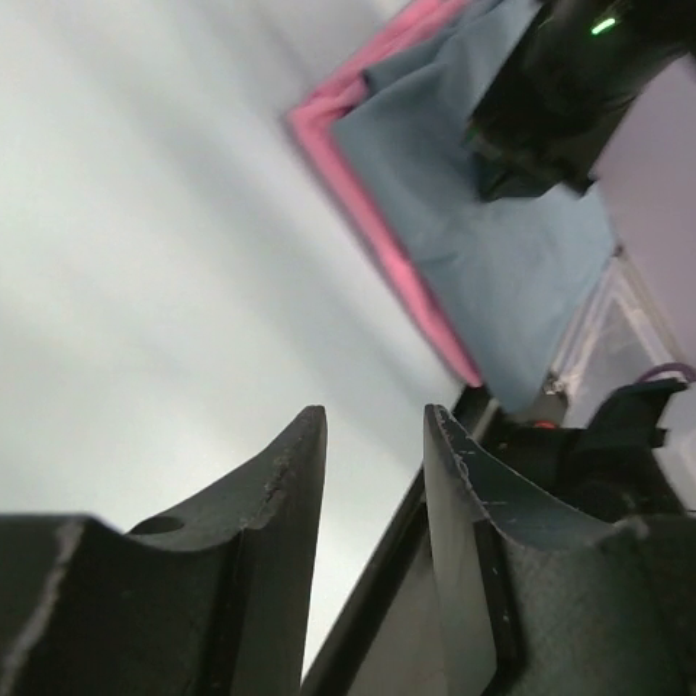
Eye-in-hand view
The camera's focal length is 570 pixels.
Question: Relative to my fingertips, how far to the side is the blue cloth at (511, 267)? In m, please. Roughly is fine. Answer in JSON. Use signs: + is left.
Answer: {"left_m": -0.10}

Question: 0.11 m forward along the gripper axis — would that still leave it short of the blue cloth? Answer in JSON.
Answer: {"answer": true}

